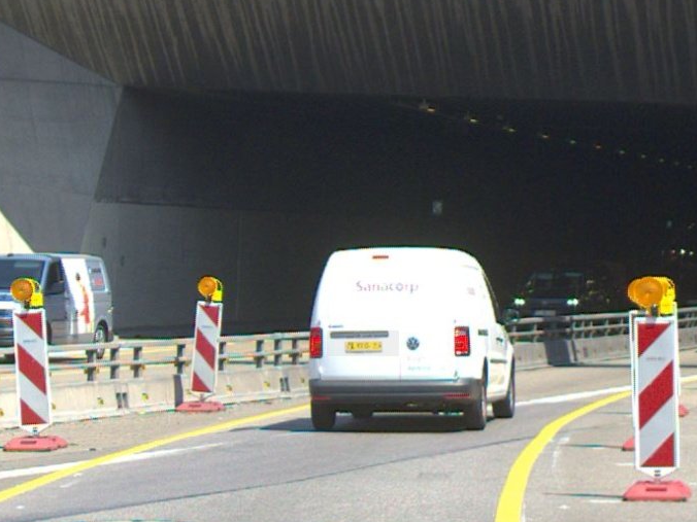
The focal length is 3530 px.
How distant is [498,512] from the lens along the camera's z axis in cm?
2303

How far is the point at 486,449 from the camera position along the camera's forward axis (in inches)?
1243

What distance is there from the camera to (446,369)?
34.4m

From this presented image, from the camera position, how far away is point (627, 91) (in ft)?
264

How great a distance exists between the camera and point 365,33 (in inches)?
3158
